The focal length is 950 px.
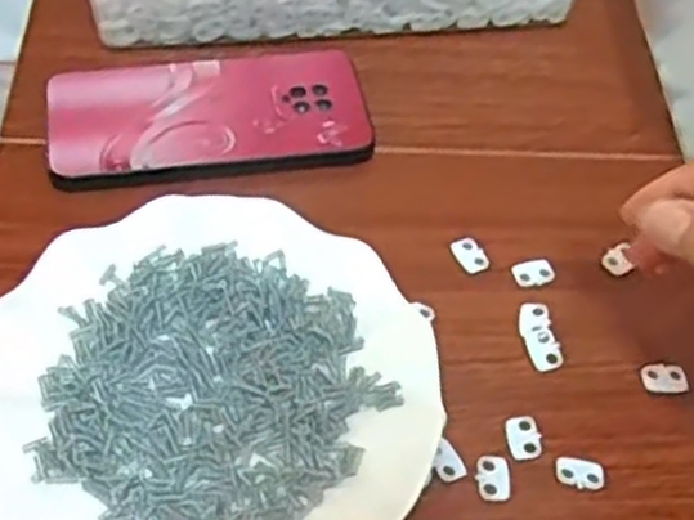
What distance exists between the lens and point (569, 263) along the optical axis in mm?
456

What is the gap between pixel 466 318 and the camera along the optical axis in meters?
0.437

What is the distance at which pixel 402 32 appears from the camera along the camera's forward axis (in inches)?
21.76

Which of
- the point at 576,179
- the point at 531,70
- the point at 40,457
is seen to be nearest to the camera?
the point at 40,457

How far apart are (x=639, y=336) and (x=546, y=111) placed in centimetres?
14.9

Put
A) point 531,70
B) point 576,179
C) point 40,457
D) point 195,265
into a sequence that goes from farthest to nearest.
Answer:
point 531,70 → point 576,179 → point 195,265 → point 40,457

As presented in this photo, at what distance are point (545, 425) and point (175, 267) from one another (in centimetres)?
17.3

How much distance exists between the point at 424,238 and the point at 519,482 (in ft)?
0.424

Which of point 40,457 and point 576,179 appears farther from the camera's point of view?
point 576,179

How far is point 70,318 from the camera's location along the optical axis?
40.0 centimetres

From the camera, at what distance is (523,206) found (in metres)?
0.481

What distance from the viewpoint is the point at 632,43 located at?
56.2 cm

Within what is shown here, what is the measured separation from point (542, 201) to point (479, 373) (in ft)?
0.361

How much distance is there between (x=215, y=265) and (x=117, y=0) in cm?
17.3

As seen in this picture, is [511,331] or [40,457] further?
[511,331]

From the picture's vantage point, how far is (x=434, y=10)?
21.43 inches

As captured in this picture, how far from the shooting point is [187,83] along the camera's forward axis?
49.9cm

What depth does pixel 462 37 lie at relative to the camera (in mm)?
558

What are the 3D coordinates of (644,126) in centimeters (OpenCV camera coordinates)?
(15.7, -7.1, 52.2)

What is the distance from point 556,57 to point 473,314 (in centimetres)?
19.2

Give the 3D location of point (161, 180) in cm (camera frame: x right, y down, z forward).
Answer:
(-9.1, -3.9, 46.2)

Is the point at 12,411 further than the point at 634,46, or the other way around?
the point at 634,46

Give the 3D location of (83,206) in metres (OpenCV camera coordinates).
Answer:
(-0.126, -0.026, 0.449)
